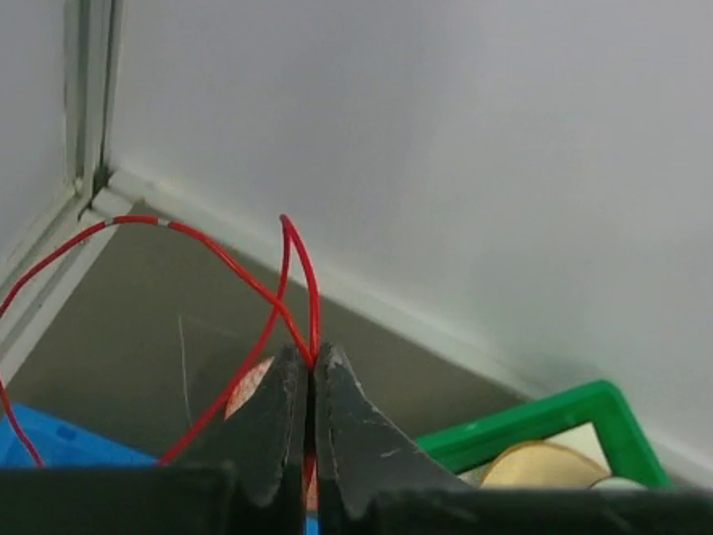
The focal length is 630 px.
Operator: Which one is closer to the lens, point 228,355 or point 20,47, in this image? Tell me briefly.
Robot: Point 20,47.
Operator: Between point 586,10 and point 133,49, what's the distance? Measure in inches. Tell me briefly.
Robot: Approximately 13.1 inches.
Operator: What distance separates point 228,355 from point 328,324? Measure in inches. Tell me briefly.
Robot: Around 4.1 inches.
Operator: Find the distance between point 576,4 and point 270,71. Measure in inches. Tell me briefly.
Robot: Around 8.5 inches.
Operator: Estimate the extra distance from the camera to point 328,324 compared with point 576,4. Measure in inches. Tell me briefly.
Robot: 8.8 inches, approximately.
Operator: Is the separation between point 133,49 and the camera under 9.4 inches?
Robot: No.
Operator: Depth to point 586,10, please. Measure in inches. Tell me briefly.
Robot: 14.8 inches, roughly.
